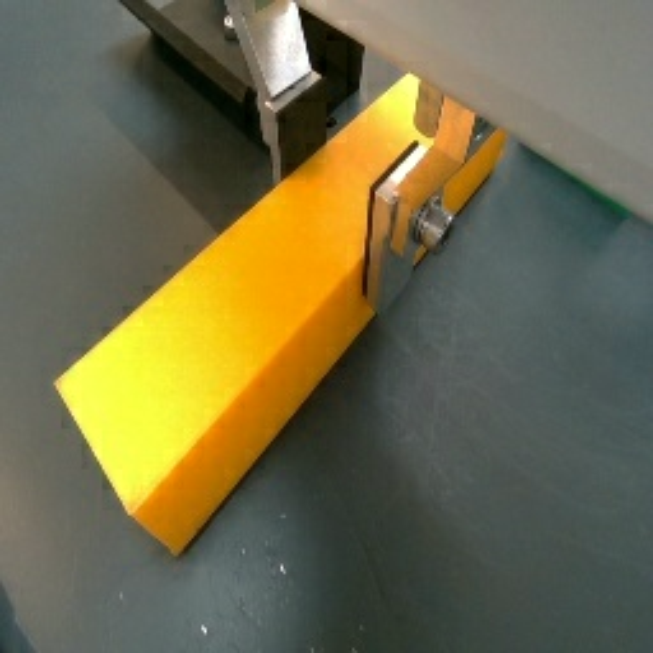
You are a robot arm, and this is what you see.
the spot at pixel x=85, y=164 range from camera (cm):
20
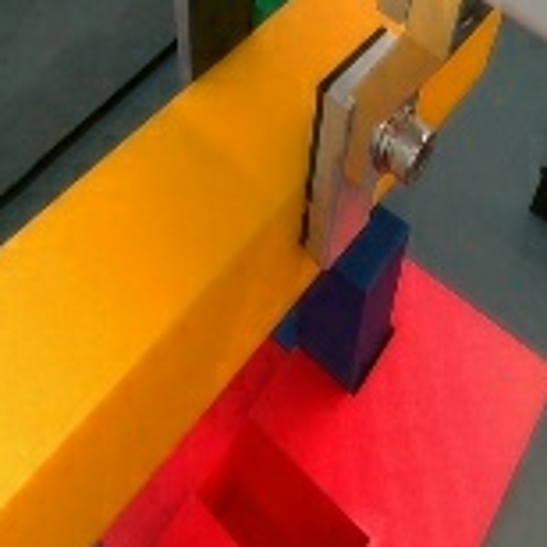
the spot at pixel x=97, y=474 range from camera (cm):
11
